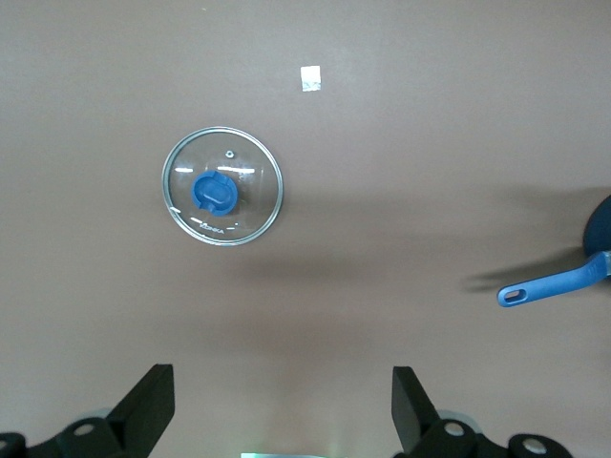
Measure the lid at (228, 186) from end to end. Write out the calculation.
Real span ≈ 17.0 cm
Edges: (163, 186), (282, 186)
Span in pixels = 282 − 163 = 119 px
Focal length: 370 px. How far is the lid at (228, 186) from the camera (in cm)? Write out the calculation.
Depth = focal length × real span ÷ span in pixels = 370 × 17.0 ÷ 119 = 52.9 cm
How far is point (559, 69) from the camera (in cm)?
49.1
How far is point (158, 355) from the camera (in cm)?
61.2
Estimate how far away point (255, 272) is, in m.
0.57
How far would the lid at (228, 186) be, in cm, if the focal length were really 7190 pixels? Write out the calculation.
Depth = focal length × real span ÷ span in pixels = 7190 × 17.0 ÷ 119 = 1027.1 cm
